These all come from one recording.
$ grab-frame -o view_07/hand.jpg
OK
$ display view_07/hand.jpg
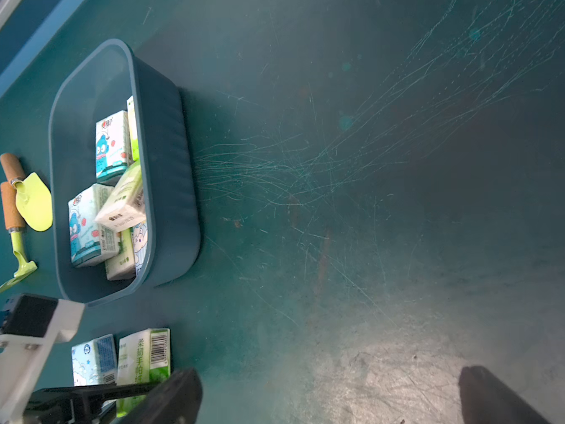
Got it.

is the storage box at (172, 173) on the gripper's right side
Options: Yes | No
No
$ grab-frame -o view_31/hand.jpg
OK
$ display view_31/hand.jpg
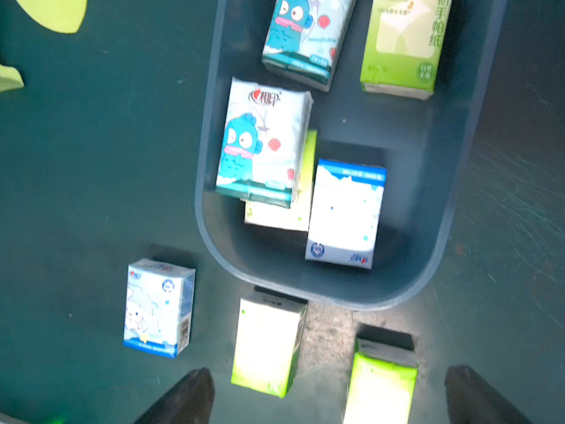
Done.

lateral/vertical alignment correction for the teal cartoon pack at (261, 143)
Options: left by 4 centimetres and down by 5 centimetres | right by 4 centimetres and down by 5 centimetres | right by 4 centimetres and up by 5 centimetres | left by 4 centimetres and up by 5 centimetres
left by 4 centimetres and up by 5 centimetres
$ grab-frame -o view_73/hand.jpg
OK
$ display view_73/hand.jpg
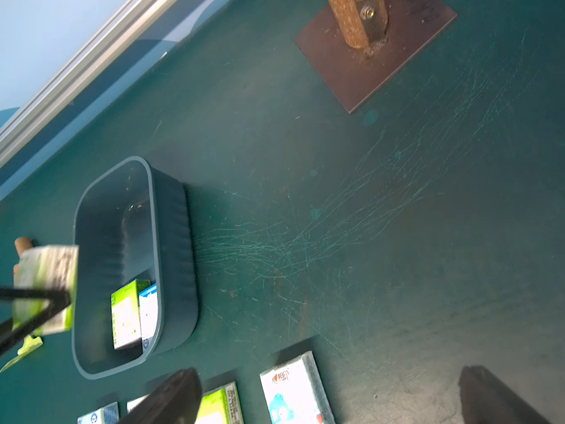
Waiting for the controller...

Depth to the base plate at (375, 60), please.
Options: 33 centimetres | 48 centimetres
33 centimetres
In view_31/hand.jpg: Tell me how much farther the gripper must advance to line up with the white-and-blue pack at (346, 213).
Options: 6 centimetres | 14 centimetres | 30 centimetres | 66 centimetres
14 centimetres
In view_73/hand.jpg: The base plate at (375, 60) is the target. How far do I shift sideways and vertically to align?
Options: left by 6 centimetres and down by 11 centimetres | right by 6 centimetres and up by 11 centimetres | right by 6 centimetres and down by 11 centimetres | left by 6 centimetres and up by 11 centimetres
right by 6 centimetres and up by 11 centimetres
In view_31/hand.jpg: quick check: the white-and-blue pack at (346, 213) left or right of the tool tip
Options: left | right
right
